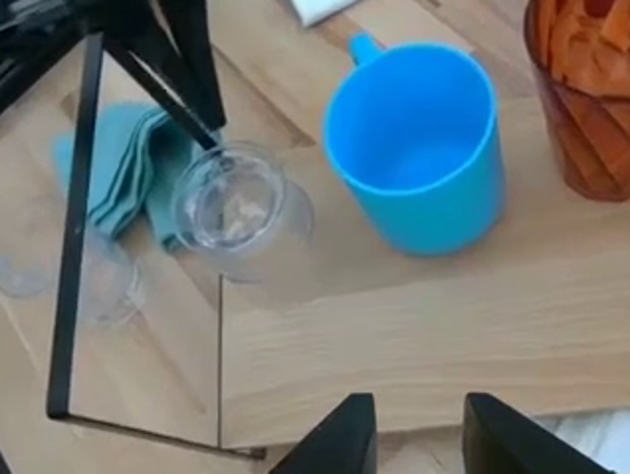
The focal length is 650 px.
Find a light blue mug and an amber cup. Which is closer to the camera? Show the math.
Light blue mug: pixel (409, 118), depth ~ 37.1 cm
Amber cup: pixel (621, 116), depth ~ 27.4 cm
Compare the depths: 27.4 < 37.1
Closer to the camera: amber cup
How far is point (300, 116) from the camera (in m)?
0.502
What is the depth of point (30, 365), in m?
0.502
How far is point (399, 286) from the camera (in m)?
0.389
